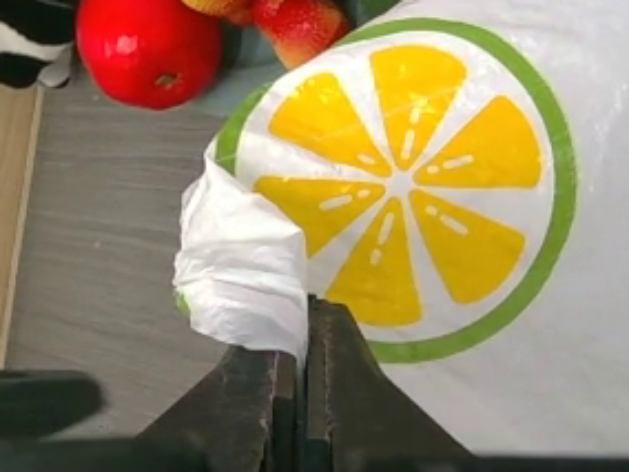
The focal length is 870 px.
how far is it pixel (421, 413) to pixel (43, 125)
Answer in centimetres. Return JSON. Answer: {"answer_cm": 58.3}
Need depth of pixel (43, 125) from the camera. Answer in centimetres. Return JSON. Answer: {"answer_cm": 62.9}
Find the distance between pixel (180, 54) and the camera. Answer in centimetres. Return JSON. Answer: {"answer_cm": 44.2}
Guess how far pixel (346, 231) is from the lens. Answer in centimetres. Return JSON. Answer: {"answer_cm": 17.9}
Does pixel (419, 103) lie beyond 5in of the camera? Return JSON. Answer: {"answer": true}
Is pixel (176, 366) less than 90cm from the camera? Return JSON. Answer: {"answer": true}
